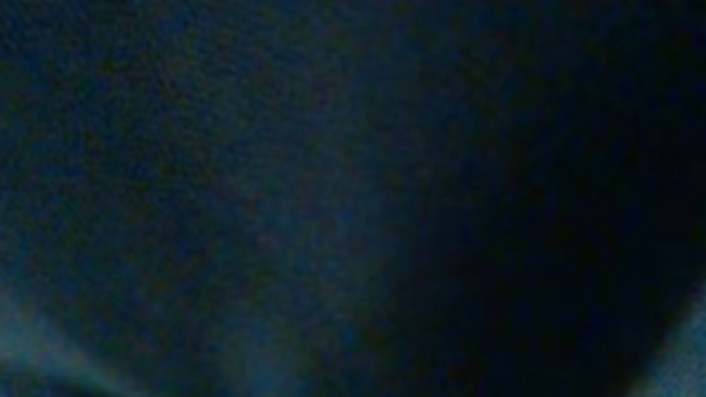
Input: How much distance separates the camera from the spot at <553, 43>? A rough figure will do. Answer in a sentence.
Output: That's 8 centimeters.
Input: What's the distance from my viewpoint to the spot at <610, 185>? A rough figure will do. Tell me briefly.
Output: Maybe 9 centimeters.
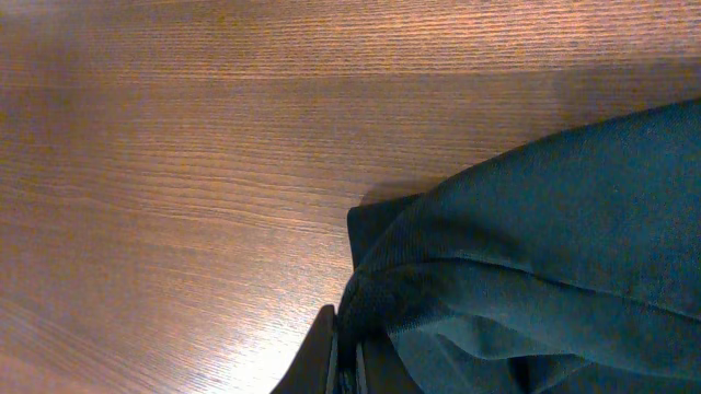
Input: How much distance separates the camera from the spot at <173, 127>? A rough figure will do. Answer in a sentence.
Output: That's 28 centimeters.
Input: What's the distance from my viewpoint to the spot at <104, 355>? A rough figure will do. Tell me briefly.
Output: Maybe 32 centimeters.
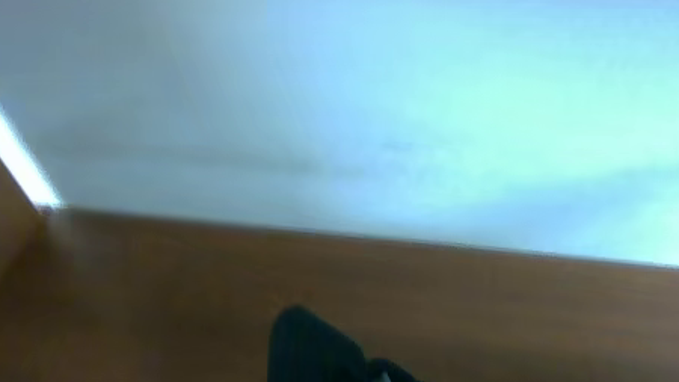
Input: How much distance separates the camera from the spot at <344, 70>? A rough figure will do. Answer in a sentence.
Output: That's 52 centimeters.
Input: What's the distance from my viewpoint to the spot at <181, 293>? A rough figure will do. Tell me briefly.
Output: Maybe 65 centimeters.
